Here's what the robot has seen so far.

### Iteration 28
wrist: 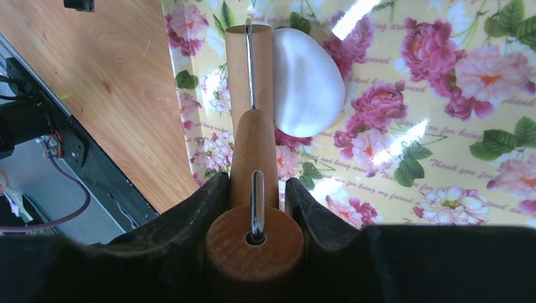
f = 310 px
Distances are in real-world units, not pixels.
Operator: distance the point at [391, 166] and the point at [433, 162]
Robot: 2.7 centimeters
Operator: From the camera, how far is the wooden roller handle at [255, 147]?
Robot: 14.5 centimeters
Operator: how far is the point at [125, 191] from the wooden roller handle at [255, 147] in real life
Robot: 39.2 centimeters
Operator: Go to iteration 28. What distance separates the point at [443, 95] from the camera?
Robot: 18.3 centimeters
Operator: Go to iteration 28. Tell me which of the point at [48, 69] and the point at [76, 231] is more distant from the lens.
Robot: The point at [76, 231]

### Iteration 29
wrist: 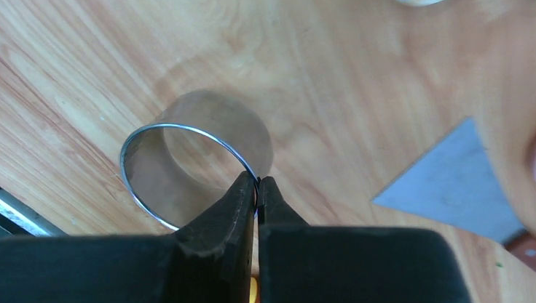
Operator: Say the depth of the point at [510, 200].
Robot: 23.3 centimeters
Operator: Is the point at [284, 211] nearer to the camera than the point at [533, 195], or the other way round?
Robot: The point at [284, 211]
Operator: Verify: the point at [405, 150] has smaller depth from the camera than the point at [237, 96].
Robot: Nope
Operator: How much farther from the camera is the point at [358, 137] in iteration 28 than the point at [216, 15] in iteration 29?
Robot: 7.6 centimeters

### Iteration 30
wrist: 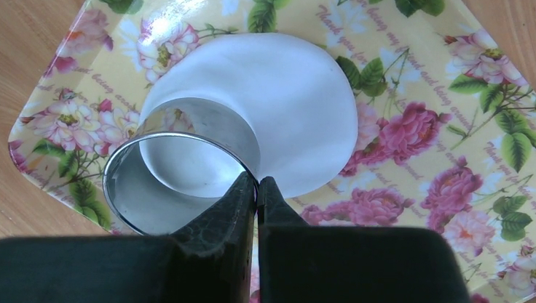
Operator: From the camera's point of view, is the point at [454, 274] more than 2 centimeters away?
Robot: Yep
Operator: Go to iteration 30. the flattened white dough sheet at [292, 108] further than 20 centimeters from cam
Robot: Nope
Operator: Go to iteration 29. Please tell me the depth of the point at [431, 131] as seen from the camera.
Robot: 19.3 centimeters
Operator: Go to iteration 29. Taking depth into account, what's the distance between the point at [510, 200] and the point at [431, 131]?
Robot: 10.3 centimeters
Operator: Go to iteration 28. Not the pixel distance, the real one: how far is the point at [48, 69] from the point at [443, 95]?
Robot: 50.4 centimeters
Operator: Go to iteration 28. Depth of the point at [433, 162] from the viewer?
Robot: 20.2 centimeters
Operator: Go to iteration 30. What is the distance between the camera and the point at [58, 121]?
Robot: 17.6 centimeters
